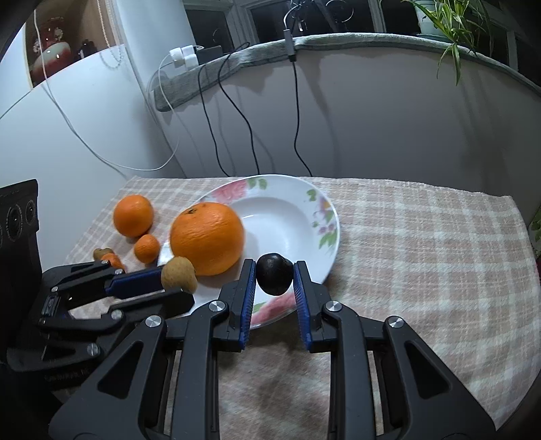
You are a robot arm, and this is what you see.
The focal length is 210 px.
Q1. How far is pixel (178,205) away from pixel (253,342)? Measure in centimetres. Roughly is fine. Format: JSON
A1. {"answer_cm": 25}

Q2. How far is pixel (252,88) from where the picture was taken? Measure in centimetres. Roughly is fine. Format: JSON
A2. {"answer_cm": 38}

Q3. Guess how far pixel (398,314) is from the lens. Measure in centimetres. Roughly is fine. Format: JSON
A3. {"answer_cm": 13}

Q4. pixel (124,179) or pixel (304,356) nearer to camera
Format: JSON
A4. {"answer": "pixel (304,356)"}

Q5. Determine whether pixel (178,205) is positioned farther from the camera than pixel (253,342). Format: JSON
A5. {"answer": true}

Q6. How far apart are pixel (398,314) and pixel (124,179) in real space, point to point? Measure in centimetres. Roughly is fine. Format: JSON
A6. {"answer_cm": 64}

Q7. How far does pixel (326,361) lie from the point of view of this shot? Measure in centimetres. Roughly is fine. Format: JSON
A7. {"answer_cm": 12}

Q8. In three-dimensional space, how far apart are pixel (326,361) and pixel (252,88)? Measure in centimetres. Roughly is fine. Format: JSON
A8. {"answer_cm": 46}

